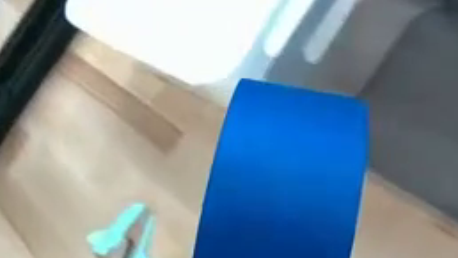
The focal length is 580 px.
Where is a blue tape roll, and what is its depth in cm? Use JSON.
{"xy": [290, 162], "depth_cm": 9.5}
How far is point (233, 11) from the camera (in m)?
0.379
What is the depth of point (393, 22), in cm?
39.0
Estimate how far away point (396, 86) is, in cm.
37.5
